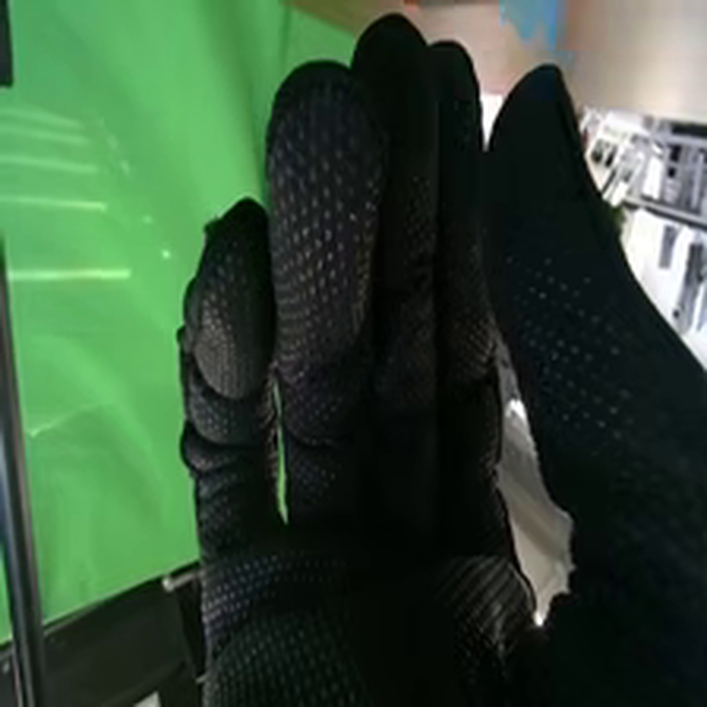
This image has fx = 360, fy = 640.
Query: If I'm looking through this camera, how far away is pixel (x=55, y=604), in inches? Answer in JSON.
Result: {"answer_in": 41.9}
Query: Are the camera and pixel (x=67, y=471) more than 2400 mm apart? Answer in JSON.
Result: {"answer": false}
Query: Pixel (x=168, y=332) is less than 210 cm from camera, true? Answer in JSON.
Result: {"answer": true}
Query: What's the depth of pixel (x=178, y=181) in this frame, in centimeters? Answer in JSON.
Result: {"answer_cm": 104.4}
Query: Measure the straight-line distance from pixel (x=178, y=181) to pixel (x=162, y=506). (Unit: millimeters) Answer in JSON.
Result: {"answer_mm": 638}
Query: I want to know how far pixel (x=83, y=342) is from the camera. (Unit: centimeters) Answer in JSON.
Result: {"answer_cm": 96.4}
